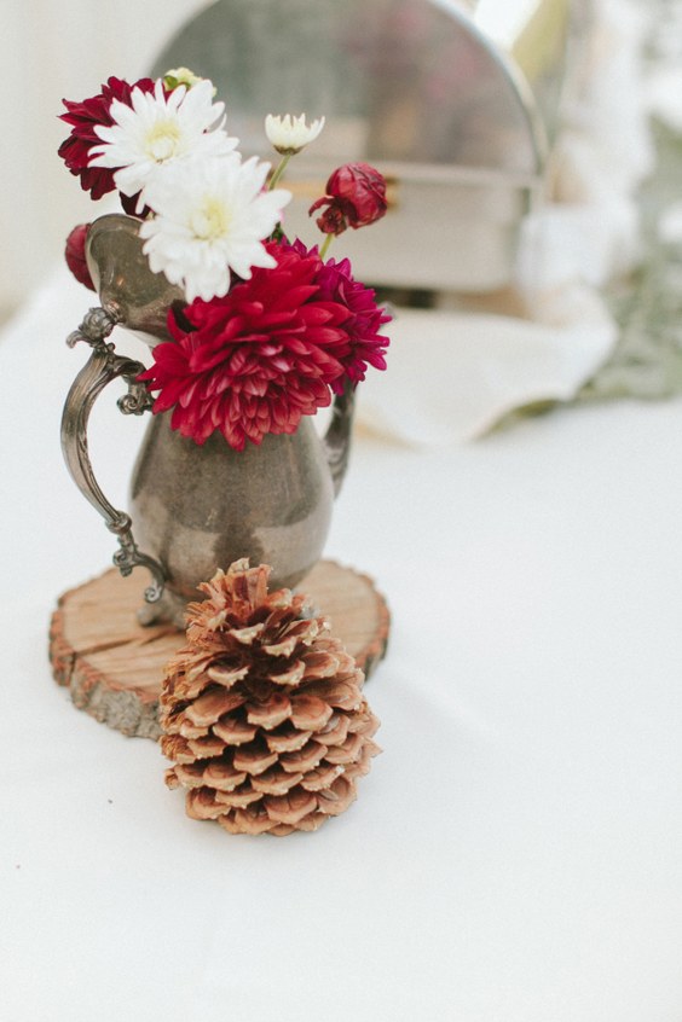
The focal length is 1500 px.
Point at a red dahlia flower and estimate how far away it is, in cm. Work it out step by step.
Position in the image: (252, 355)
Opposite edges: (172, 423), (324, 297)
Size in the image = √((324 - 172)² + (423 - 297)²) = 197 px
Real size ≈ 8.0 cm
Distance from the camera = focal length × real size / size in the image = 1500 × 8.0 / 197 = 60.9 cm
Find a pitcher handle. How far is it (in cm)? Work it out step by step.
Position in the image: (76, 434)
Opposite edges: (88, 313), (146, 600)
Size in the image = √((146 - 88)² + (600 - 313)²) = 293 px
Real size ≈ 13.1 cm
Distance from the camera = focal length × real size / size in the image = 1500 × 13.1 / 293 = 67.1 cm
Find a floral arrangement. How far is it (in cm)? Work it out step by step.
Position in the image: (230, 256)
Opposite edges: (117, 79), (317, 408)
Size in the image = √((317 - 117)² + (408 - 79)²) = 385 px
Real size ≈ 15.6 cm
Distance from the camera = focal length × real size / size in the image = 1500 × 15.6 / 385 = 60.8 cm
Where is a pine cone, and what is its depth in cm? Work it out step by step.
Position in the image: (263, 710)
Opposite edges: (233, 565), (289, 831)
Size in the image = √((289 - 233)² + (831 - 565)²) = 272 px
Real size ≈ 11.4 cm
Distance from the camera = focal length × real size / size in the image = 1500 × 11.4 / 272 = 62.9 cm
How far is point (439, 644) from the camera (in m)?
0.789
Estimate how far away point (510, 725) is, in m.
0.721
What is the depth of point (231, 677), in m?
0.611
